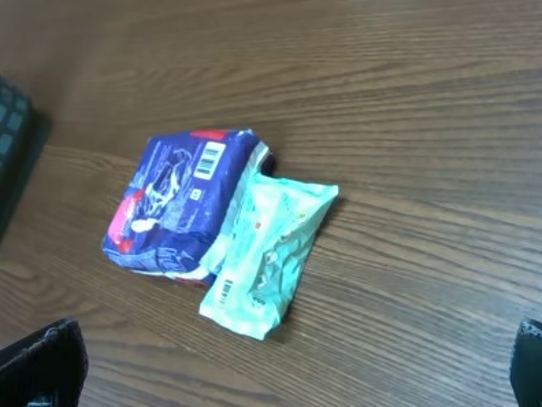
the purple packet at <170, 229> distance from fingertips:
10.9 inches
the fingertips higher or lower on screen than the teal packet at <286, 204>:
lower
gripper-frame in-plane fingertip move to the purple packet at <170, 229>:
4.0 inches to the left and 4.3 inches down
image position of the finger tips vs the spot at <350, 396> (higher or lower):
higher
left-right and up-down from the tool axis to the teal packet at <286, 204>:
0.3 inches to the left and 3.4 inches down
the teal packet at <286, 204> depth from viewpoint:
13.4 inches
